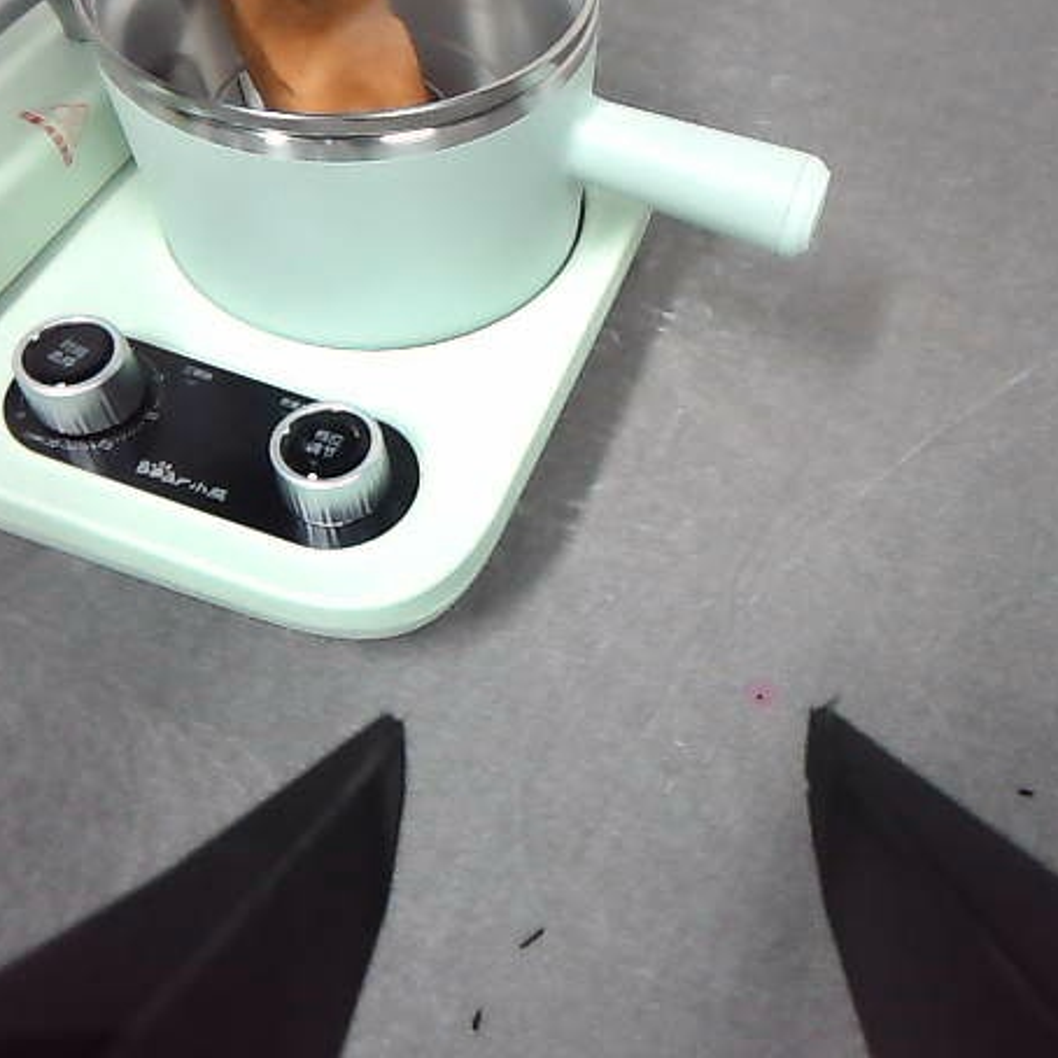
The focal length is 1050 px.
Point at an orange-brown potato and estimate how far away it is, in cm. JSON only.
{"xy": [318, 36], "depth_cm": 32.2}
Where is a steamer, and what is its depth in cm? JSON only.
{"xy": [364, 206], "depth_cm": 30.4}
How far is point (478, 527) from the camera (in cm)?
32.4
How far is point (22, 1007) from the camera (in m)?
0.068
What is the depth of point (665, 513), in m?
0.397
